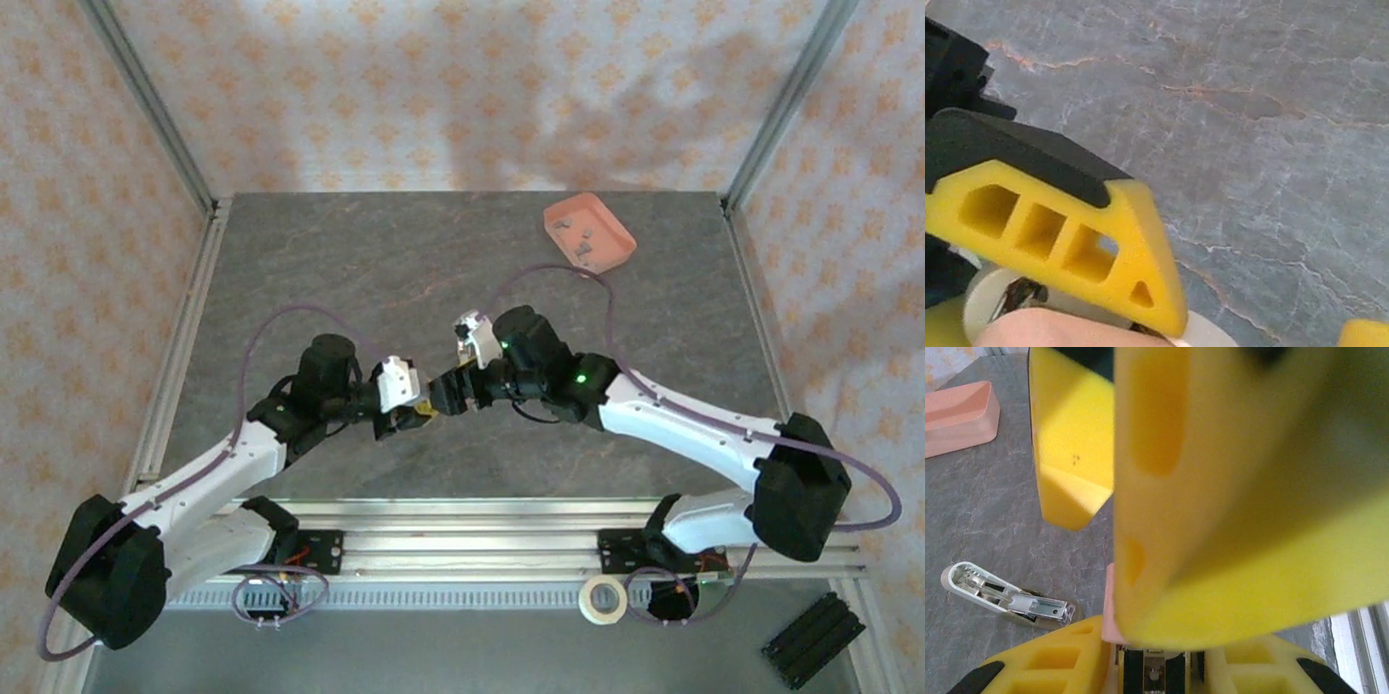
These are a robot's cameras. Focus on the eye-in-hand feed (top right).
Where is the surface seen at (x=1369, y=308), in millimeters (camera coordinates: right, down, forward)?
(95, 60, 246)

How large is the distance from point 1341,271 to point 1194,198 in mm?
87

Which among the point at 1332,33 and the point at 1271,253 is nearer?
the point at 1271,253

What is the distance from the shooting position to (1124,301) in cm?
11.5

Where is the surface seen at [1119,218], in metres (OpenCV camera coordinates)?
(-0.008, 0.009, 0.112)

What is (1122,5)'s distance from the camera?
0.382m

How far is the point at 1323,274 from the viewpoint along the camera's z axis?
0.852 feet

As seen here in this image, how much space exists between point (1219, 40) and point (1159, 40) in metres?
0.045

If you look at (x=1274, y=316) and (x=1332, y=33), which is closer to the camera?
(x=1274, y=316)

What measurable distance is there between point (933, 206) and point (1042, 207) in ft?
0.072

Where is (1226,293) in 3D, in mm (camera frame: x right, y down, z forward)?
(36, 62, 279)

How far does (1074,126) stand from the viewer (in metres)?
0.367

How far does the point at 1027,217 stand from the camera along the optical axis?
10.9 cm

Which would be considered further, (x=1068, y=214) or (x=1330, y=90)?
(x=1330, y=90)

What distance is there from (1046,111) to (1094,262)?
0.924 ft

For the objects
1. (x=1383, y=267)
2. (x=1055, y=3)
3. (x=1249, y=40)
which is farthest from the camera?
(x=1055, y=3)

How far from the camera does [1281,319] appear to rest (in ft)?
0.862

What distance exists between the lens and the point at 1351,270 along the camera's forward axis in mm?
254

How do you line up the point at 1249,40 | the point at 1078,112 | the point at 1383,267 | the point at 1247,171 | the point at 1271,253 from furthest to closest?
the point at 1078,112, the point at 1249,40, the point at 1247,171, the point at 1271,253, the point at 1383,267

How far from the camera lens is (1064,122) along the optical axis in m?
0.372

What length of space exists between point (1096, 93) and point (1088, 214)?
0.266m

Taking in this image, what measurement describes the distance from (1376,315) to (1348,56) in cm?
13.4

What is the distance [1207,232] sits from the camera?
295mm
